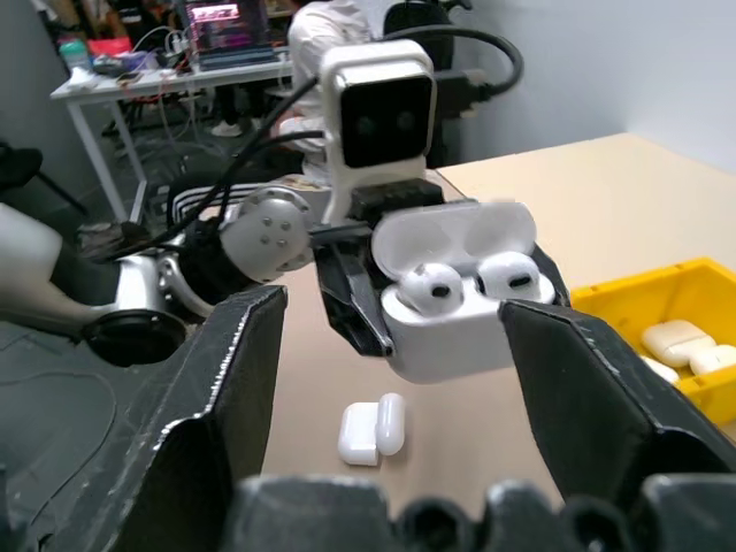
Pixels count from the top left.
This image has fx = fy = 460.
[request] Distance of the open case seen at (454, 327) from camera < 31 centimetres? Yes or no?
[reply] Yes
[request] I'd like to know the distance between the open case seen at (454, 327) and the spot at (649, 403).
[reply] Approx. 7.2 centimetres
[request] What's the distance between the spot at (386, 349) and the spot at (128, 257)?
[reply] Approx. 24.9 centimetres
